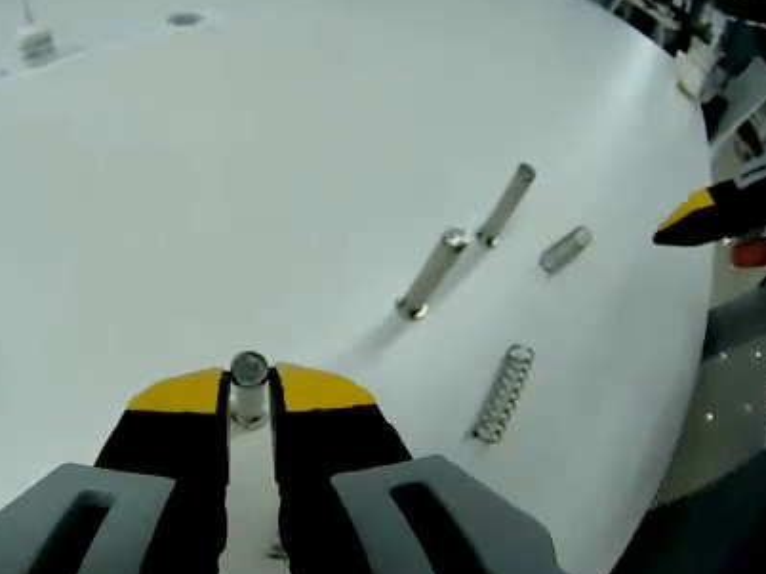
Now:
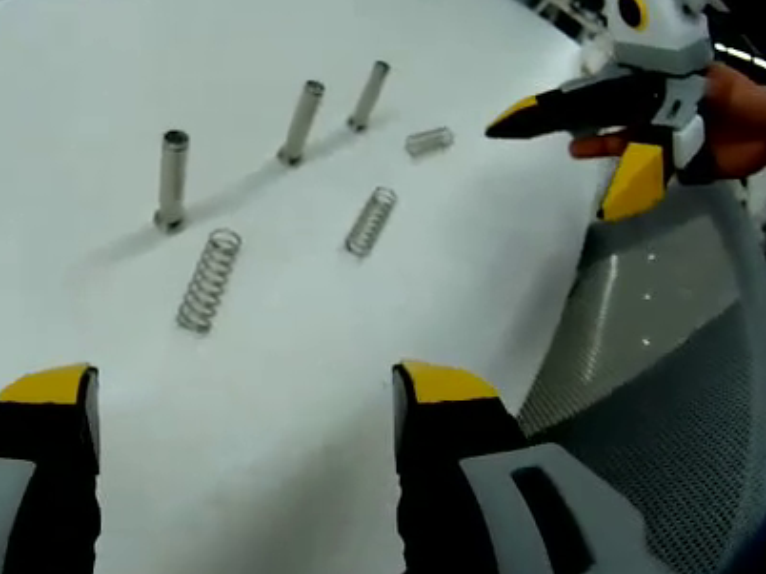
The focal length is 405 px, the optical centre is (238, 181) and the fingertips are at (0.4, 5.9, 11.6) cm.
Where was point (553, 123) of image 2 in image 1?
[726, 224]
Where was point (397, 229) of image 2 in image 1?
[533, 392]
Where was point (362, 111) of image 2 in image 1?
[495, 225]
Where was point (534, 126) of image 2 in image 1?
[706, 229]
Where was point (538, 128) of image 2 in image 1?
[710, 232]
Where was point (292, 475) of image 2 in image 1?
out of view
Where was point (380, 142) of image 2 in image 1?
[509, 254]
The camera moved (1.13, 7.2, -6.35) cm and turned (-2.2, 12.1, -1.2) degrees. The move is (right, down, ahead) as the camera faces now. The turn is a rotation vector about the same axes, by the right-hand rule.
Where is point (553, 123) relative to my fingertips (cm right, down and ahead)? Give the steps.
In image 1: (726, 224)
Lens distortion: too large to triangulate
Depth ≈ 22.3 cm
Right of the camera ≈ 22.6 cm
Down from the camera ≈ -4.2 cm
From the fingertips = (right, down, depth) - fingertips = (22.6, -4.2, 22.3) - (0.4, 5.9, 11.6) = (22.2, -10.1, 10.7) cm
Would closing now pinch that exact spot? no
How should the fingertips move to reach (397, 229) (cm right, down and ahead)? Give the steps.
In image 1: (533, 392)
Lens distortion: too large to triangulate
Depth ≈ 23.9 cm
Right of the camera ≈ 10.0 cm
Down from the camera ≈ 3.0 cm
From the fingertips = (right, down, depth) - fingertips = (10.0, 3.0, 23.9) - (0.4, 5.9, 11.6) = (9.6, -2.9, 12.3) cm
Would closing now pinch that exact spot? no
